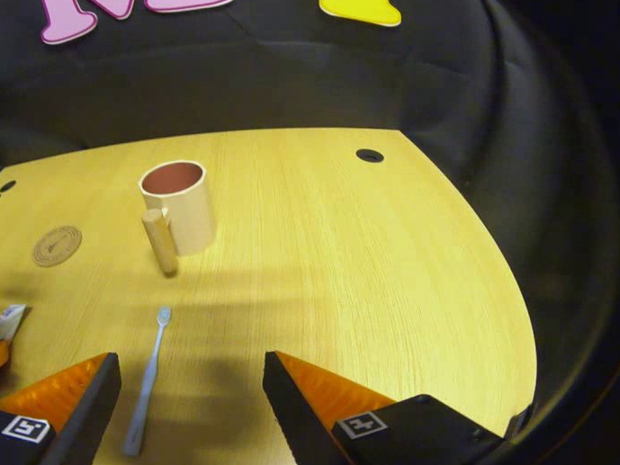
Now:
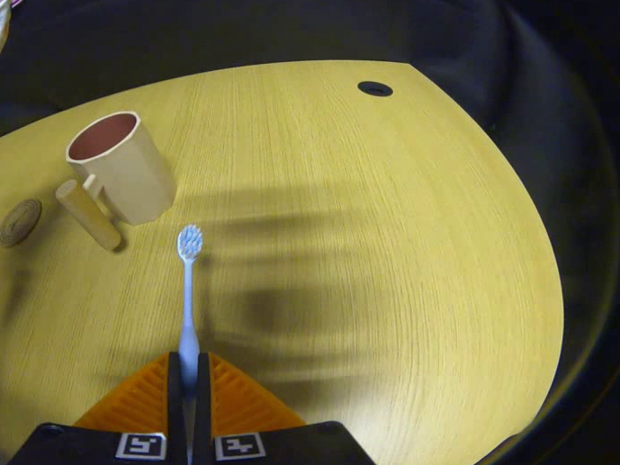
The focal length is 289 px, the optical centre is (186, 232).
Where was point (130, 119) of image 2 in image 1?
[194, 168]
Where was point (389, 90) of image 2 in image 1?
[381, 157]
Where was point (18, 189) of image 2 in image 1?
[51, 214]
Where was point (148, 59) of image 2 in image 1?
[182, 114]
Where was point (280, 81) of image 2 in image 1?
[293, 146]
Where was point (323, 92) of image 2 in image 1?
[328, 157]
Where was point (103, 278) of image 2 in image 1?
[157, 298]
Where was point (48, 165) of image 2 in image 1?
[83, 197]
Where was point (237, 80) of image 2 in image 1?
[257, 142]
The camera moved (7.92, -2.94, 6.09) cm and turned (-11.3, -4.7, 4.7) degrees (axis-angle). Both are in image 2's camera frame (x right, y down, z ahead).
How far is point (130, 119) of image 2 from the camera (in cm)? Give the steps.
In image 1: (194, 168)
Lens distortion: too large to triangulate
Depth ~ 25.9 cm
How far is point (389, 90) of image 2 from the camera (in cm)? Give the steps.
In image 1: (381, 157)
Lens distortion: too large to triangulate
Depth ~ 30.3 cm
